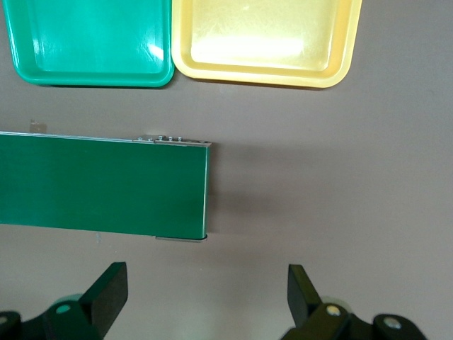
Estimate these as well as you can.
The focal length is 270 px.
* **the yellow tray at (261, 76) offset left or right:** 63 millimeters right
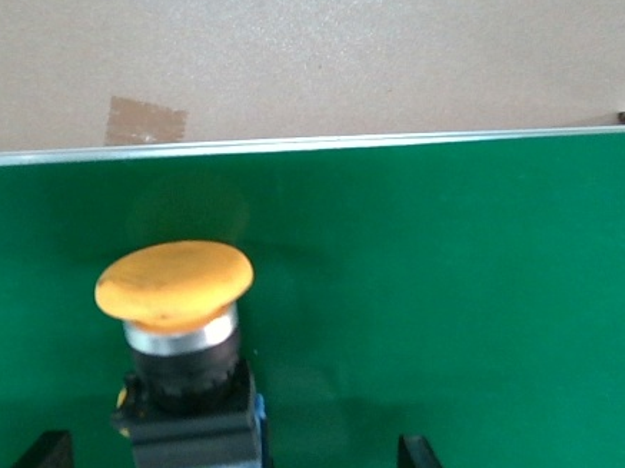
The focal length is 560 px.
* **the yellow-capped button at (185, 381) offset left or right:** 13 millimeters left
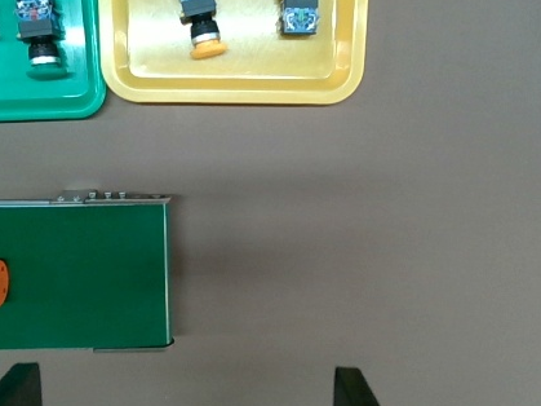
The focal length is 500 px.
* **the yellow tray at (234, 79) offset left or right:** 24 millimeters right
